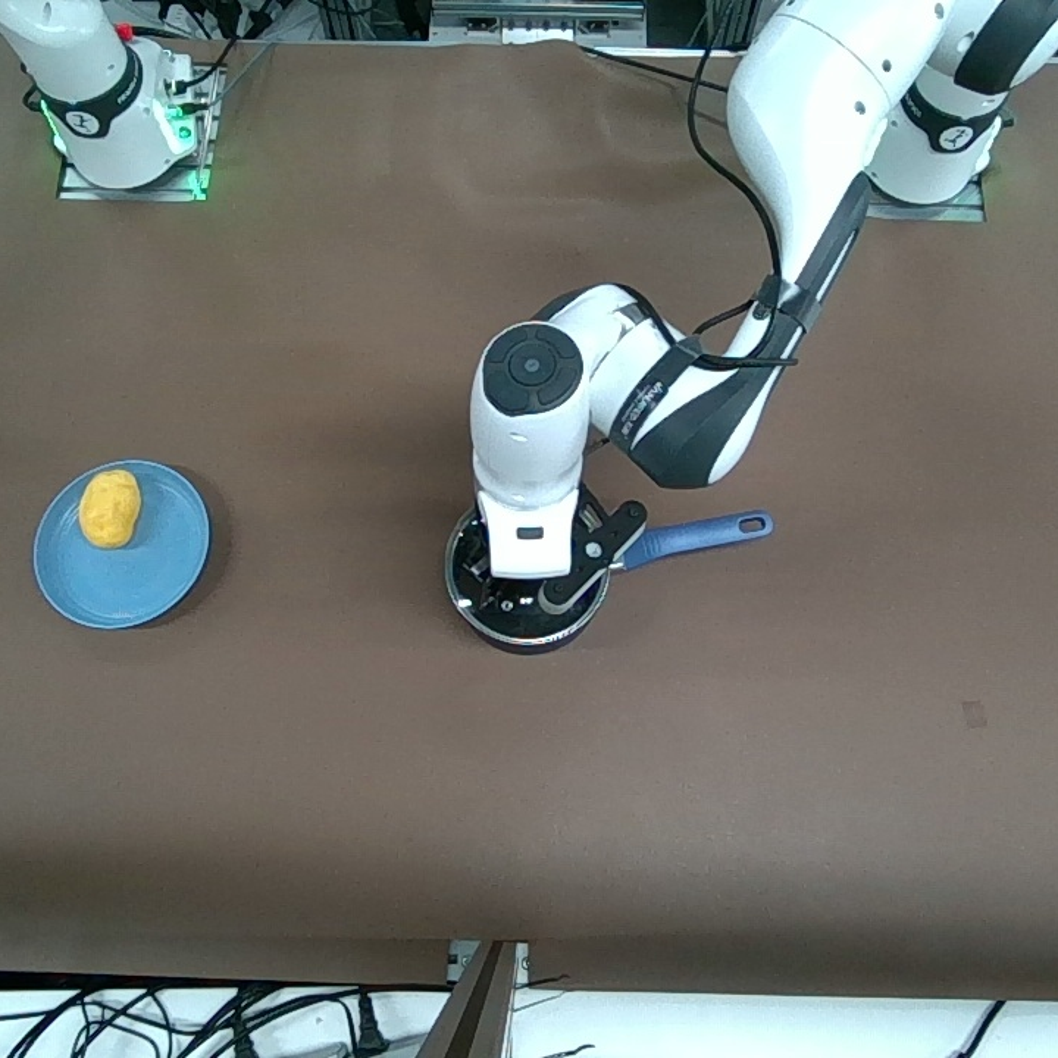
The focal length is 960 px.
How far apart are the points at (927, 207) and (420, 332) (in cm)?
68.0
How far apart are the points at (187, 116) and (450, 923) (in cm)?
106.2
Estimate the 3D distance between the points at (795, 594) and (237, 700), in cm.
63.2
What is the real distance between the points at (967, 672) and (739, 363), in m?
0.583
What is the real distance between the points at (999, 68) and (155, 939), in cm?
107.6
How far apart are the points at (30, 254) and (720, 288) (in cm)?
88.3
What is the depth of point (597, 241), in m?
1.222
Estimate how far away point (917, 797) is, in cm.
101.2
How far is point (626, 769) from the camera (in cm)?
102.4
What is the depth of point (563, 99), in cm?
128.6
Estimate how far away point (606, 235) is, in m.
1.228
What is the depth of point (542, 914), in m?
0.974
